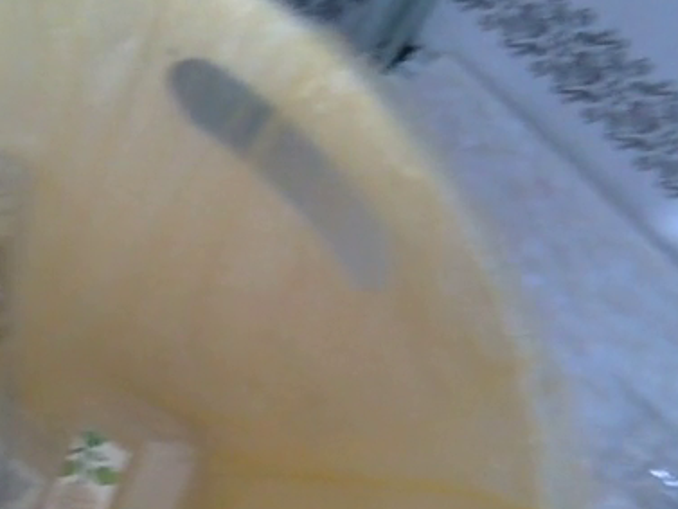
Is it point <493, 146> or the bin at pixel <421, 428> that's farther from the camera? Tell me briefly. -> My answer is point <493, 146>.
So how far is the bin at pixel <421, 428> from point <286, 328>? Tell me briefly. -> Around 3.0 inches, point to point.
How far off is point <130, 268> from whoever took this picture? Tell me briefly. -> Roughly 11.1 inches from the viewpoint.
